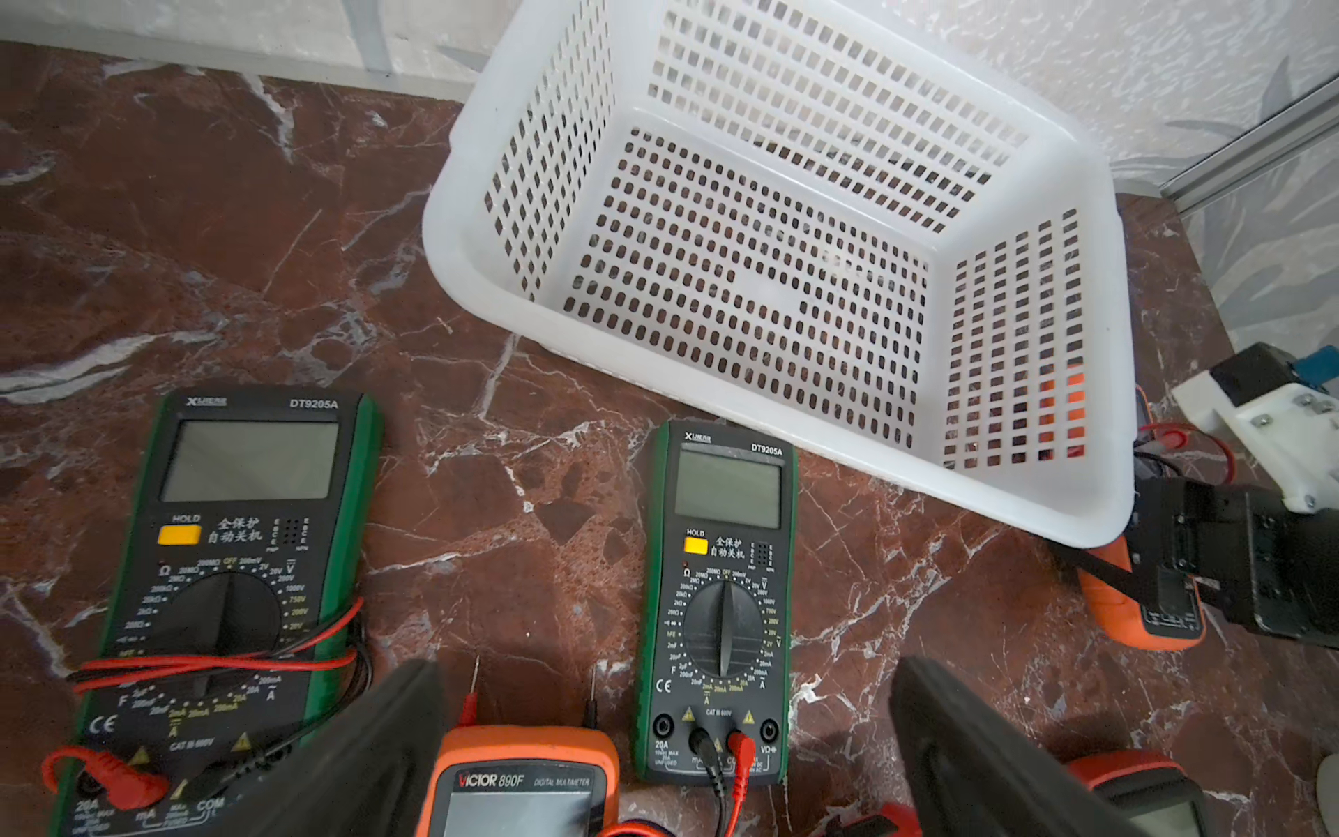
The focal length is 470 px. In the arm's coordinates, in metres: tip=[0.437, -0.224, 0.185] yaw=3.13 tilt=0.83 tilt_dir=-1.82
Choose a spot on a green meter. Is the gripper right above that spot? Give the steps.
Green meter: pixel (714, 602)
Where the gripper would land: (586, 622)
Error right in the picture ≈ 0.064 m
Error up in the picture ≈ 0.010 m
Picture right, in the arm's axes = (cos(yaw), sin(yaw)) = (cos(3.13), sin(3.13)) = (-1.000, 0.012)
Picture up, in the arm's axes = (-sin(yaw), cos(yaw)) = (-0.012, -1.000)
Move = error right × picture right + error up × picture up = 0.064 × (-1.000, 0.012) + 0.010 × (-0.012, -1.000) = (-0.064, -0.009) m
Target = tip + move = (0.437, -0.224) + (-0.064, -0.009) = (0.373, -0.233) m
Length of the move = √((-0.064)² + (-0.009)²) = 0.065 m
Lined up (within 0.02 m)? 0.065 ≥ 0.02, so no
